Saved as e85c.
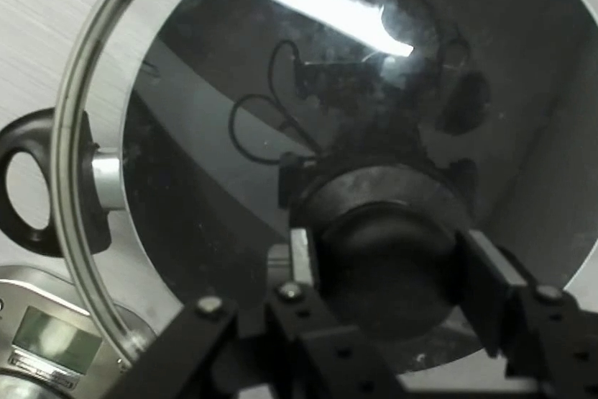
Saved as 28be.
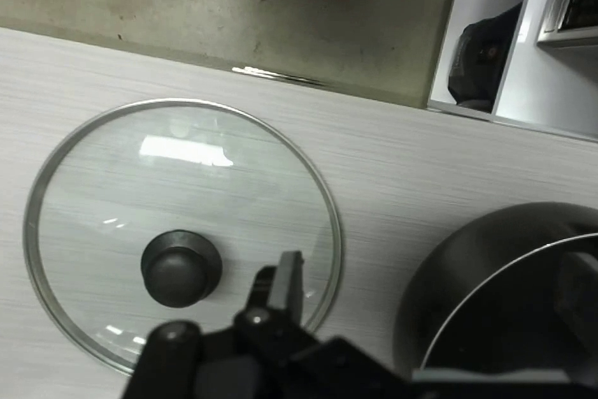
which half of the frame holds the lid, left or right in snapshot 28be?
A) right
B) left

B)

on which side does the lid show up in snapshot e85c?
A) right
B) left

A)

